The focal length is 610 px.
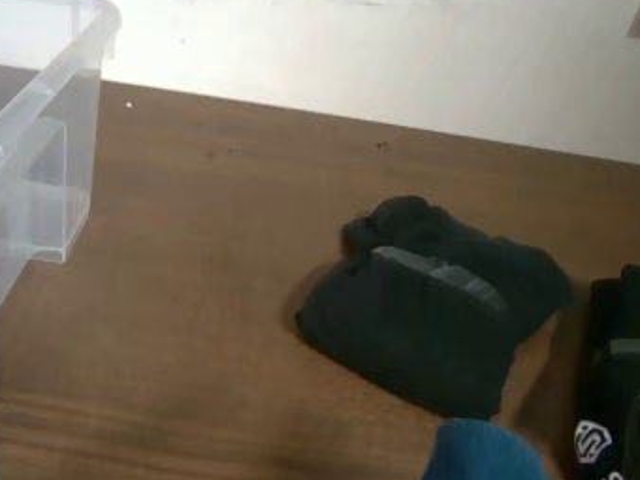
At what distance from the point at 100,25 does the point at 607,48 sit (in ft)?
1.61

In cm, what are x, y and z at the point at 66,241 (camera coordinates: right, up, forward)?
(-15.4, -0.1, 36.2)

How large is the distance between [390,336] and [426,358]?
21 mm

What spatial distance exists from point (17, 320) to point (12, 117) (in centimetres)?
14.0

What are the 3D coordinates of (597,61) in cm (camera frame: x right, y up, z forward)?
(27.1, 17.6, 60.8)

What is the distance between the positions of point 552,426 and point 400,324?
0.319 feet

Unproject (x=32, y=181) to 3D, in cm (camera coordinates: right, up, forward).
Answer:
(-14.1, 2.9, 29.0)

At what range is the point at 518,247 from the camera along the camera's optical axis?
0.41 m

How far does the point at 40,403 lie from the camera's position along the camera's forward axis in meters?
0.28

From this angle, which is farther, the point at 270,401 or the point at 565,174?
the point at 565,174

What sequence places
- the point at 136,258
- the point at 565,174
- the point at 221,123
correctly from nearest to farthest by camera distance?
the point at 136,258
the point at 221,123
the point at 565,174

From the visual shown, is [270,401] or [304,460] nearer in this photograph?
[304,460]

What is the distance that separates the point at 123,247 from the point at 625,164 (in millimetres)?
541

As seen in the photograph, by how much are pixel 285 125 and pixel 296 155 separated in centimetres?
6.0

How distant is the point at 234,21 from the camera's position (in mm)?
568

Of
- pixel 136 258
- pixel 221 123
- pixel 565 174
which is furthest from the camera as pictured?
pixel 565 174

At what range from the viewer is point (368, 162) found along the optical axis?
554 mm

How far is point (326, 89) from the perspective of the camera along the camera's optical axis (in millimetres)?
612

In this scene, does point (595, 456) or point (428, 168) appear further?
point (428, 168)

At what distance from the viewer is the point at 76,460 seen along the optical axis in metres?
0.26

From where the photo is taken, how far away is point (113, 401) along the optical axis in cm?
28.9

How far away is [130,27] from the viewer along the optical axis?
565mm

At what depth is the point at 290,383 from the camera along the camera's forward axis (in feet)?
1.06
